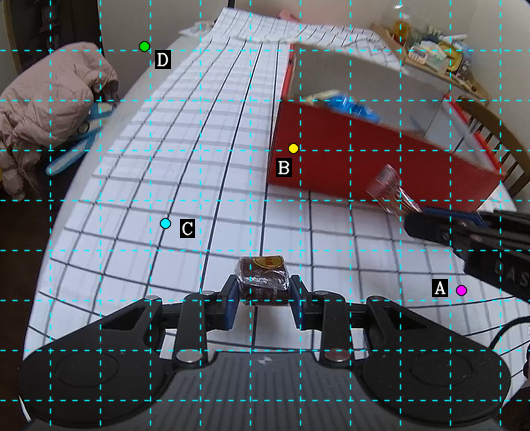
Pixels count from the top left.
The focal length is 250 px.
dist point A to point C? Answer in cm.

around 34.3 cm

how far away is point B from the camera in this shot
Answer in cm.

around 23.3 cm

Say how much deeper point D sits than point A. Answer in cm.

around 67.0 cm

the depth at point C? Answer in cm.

around 23.7 cm

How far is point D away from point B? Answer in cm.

around 115.3 cm

